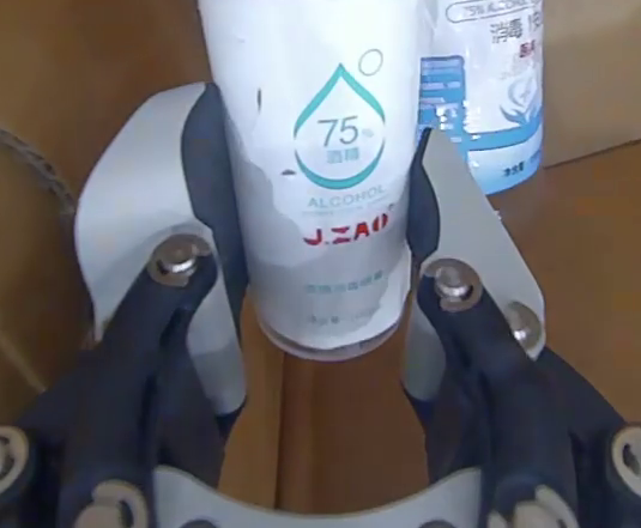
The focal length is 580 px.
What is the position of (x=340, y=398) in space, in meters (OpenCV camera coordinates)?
(0.007, 0.042, 0.193)

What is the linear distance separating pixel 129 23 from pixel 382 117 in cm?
10.0

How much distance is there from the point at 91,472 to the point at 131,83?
11.6cm

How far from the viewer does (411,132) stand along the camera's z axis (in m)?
0.11

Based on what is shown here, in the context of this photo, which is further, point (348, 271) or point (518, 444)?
point (348, 271)

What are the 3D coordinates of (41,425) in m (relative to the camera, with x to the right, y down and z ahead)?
(-0.037, 0.021, 0.080)

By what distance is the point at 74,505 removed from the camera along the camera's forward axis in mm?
68

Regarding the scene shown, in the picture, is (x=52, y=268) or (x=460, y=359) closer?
(x=460, y=359)

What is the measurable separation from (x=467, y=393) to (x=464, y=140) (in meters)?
0.11

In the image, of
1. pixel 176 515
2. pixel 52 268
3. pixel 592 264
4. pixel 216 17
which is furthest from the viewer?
pixel 592 264

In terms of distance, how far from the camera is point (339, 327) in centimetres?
13.2

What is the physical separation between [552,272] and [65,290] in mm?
160

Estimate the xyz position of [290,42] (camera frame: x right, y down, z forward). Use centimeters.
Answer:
(-0.5, -3.5, 8.8)

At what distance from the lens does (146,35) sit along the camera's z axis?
169 mm

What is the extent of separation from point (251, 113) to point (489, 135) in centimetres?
9.9

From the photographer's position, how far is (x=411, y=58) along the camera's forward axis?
0.10m

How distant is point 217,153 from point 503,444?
0.07 metres

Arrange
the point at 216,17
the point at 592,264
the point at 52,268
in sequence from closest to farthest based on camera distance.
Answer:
the point at 216,17, the point at 52,268, the point at 592,264

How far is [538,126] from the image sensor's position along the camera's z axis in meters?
0.18

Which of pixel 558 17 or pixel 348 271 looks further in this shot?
pixel 558 17

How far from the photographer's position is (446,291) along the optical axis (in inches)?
3.58

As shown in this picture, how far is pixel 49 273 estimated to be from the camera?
0.11 m

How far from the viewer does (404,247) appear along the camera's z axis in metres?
0.13
